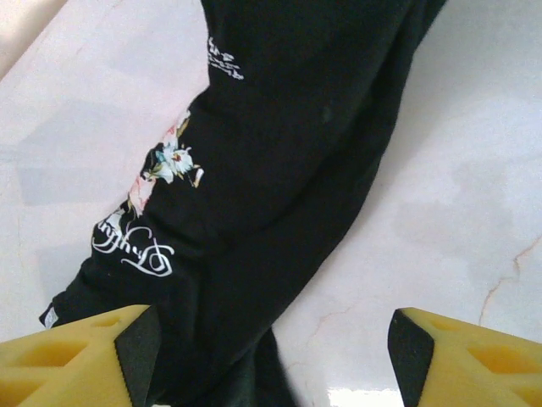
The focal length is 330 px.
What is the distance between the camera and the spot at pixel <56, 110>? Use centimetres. 45.5 centimetres
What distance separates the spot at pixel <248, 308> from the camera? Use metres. 0.286 metres
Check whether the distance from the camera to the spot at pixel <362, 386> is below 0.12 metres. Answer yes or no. No
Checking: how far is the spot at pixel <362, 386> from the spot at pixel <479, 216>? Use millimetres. 153 millimetres
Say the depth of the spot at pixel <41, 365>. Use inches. 2.6 inches
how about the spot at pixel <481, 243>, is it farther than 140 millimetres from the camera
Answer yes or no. Yes
